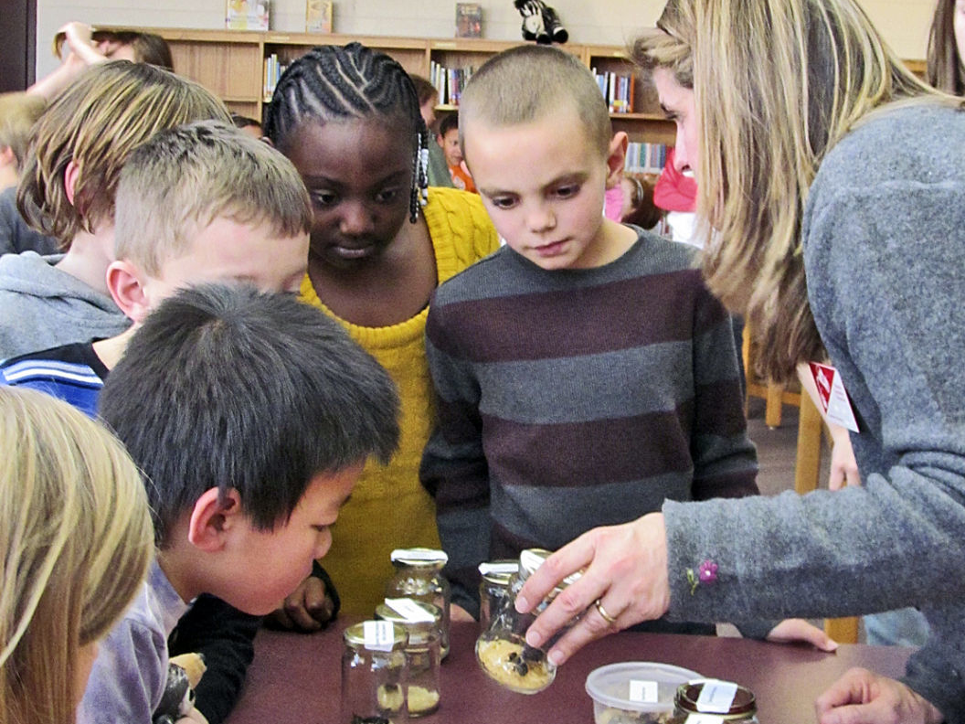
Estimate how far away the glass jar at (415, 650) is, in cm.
132.2
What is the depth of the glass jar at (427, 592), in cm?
146.1
